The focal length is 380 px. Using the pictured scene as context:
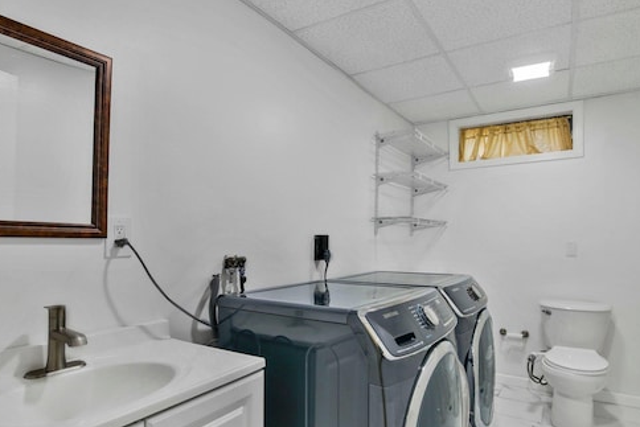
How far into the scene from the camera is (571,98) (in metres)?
3.14

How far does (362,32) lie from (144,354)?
6.42ft

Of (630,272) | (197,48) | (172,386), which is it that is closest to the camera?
(172,386)

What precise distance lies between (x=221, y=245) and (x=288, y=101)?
959 millimetres

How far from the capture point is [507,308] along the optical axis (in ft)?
10.7

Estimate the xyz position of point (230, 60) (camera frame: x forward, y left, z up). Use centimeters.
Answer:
(185, 42, 72)

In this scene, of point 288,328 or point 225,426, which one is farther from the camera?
point 288,328

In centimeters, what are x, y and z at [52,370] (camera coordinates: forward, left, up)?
(106, 76, -45)

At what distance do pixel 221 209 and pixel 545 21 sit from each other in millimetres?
1941

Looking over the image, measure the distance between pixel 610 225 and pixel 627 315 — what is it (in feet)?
2.26

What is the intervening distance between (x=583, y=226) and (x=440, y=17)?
2093 millimetres

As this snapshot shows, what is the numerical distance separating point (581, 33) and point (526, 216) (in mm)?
1508

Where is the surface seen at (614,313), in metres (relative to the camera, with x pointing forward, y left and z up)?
(2.90, -2.25, -0.77)

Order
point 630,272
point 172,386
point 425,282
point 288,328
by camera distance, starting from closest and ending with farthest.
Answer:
1. point 172,386
2. point 288,328
3. point 425,282
4. point 630,272

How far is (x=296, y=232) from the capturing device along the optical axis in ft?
7.29

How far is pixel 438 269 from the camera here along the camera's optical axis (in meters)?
3.62

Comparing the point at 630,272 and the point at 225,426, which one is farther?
the point at 630,272

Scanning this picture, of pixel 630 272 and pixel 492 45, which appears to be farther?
pixel 630 272

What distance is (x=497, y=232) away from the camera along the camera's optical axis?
3.39 metres

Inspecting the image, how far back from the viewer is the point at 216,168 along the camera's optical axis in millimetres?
1717

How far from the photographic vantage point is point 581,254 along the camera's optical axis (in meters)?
3.04

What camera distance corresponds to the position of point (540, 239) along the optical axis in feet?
10.5

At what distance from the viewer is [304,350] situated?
4.40 feet
